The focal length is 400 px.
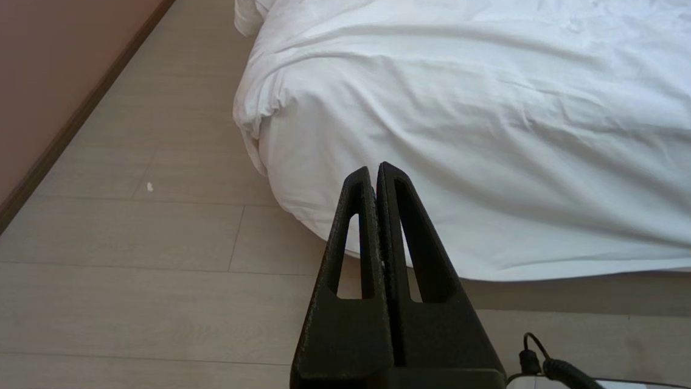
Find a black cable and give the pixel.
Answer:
[558,371]

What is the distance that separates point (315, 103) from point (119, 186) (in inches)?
32.31

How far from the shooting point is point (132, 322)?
2.585 ft

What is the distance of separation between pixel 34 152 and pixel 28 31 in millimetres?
306

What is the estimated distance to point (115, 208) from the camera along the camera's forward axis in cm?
97.8

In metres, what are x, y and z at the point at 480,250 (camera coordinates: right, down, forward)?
(0.184, 0.077, 0.548)

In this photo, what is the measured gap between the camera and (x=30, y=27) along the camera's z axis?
0.99m

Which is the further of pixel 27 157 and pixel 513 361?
pixel 27 157

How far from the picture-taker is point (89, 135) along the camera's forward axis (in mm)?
1149

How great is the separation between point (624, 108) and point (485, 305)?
21.02 inches

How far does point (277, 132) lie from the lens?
477 millimetres

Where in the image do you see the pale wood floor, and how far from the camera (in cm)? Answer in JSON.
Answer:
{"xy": [132, 257], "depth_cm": 88.8}

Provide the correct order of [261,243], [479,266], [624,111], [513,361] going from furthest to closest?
[261,243], [513,361], [479,266], [624,111]

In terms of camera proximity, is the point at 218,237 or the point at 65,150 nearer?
the point at 218,237

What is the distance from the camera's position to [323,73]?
433 millimetres

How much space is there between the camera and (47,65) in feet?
3.44

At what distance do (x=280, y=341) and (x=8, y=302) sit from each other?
579mm

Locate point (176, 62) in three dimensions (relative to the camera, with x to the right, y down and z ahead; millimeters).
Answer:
(-617, -480, 1422)

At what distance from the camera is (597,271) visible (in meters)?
0.55
